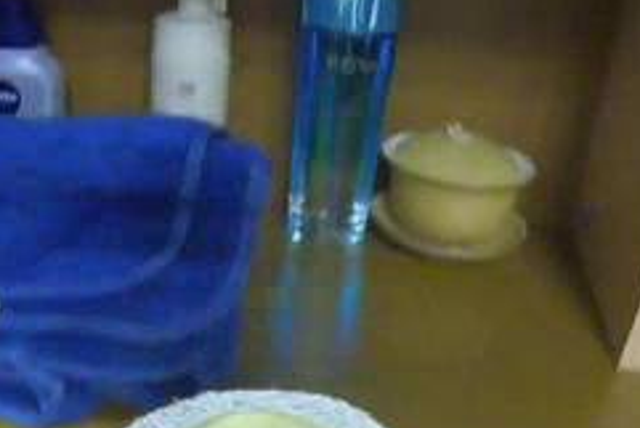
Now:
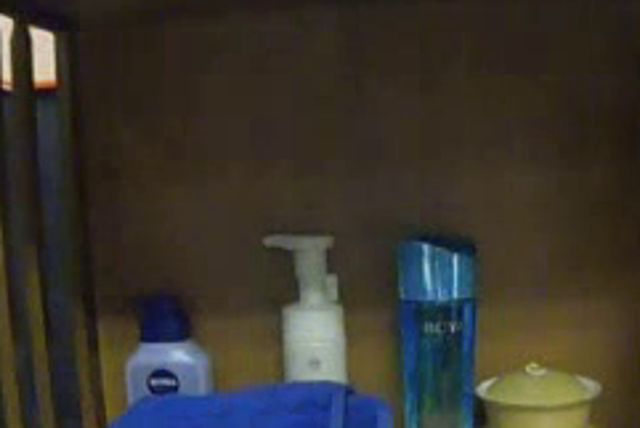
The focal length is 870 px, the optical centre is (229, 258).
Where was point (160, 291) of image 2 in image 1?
out of view
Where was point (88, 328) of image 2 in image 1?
out of view
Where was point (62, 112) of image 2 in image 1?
out of view
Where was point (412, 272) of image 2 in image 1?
out of view
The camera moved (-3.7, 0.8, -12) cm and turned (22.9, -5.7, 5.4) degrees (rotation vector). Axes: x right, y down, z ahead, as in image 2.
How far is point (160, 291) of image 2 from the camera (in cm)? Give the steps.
In image 1: out of view, so can't triangulate
Depth ≈ 66.0 cm
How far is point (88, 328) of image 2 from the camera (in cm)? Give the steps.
In image 1: out of view, so can't triangulate
Depth ≈ 66.6 cm
